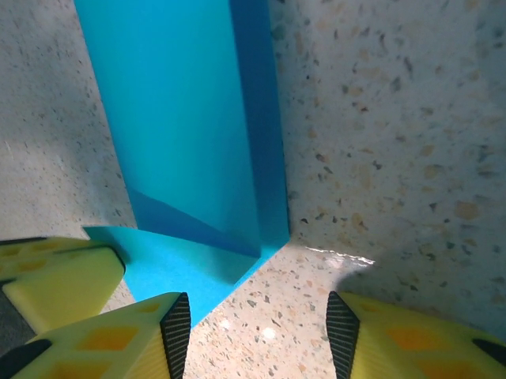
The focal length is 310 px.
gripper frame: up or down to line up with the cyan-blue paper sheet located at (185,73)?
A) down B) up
B) up
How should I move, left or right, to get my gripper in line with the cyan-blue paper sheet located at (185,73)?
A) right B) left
B) left
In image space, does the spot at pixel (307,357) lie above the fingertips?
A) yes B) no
B) no
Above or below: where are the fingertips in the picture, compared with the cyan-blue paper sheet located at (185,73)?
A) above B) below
B) below
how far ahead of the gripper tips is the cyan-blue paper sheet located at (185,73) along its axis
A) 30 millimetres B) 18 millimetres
A) 30 millimetres
